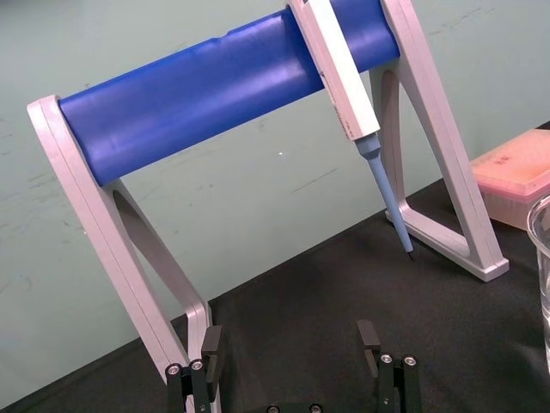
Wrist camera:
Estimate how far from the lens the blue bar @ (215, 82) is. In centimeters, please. 26 cm from the camera.
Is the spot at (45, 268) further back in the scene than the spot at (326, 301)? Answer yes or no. Yes.
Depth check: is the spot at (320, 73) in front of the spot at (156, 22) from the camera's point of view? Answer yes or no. Yes.
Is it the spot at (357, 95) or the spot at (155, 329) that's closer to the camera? Pretty sure it's the spot at (357, 95).
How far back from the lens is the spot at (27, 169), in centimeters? Looks like 58 cm.
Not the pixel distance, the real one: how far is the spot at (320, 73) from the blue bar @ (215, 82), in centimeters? My estimate is 8 cm.
